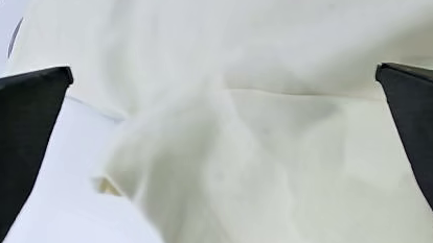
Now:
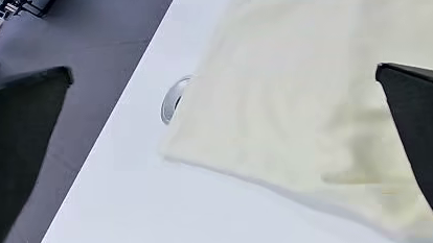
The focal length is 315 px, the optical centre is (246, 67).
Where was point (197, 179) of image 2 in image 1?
hidden
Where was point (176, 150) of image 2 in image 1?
hidden
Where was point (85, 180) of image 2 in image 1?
out of view
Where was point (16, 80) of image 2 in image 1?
on the gripper
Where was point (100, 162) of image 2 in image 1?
out of view
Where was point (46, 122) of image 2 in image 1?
on the gripper
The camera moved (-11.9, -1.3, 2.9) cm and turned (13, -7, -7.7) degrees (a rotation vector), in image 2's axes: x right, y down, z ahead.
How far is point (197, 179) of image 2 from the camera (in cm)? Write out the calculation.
Match in image 1: hidden, so can't triangulate
Depth by eye ≈ 29.4 cm
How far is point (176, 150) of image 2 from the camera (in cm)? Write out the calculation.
Match in image 1: hidden, so can't triangulate
Depth by eye ≈ 33.7 cm
